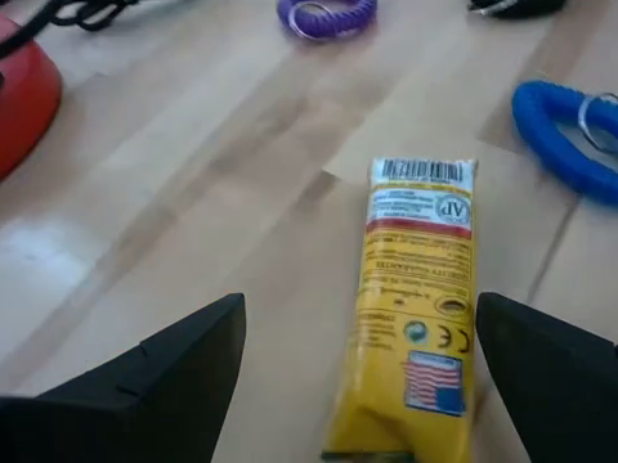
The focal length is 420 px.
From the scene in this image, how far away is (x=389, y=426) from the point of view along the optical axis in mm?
95

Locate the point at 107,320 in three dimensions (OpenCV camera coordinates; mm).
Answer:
(-66, 29, 138)

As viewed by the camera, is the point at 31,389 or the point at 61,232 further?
the point at 61,232

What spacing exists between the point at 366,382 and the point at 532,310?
0.042 metres

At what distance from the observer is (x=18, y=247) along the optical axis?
0.161 metres

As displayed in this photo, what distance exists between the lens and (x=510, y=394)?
89 millimetres

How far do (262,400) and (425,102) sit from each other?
13.4cm

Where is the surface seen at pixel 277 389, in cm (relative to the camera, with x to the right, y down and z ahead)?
(-0.9, 4.5, 11.8)

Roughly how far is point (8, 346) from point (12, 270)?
31mm

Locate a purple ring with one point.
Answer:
(325, 21)

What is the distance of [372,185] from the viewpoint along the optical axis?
0.133 metres

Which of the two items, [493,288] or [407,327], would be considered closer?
[407,327]

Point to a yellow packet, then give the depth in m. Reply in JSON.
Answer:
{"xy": [417, 320], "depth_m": 0.104}

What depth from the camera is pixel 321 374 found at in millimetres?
118

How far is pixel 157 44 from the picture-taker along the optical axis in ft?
0.754

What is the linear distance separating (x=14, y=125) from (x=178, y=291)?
115 mm

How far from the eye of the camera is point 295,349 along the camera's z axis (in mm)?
124

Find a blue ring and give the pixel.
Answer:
(590, 139)

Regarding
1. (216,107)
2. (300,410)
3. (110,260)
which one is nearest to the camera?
(300,410)

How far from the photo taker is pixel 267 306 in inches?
5.23
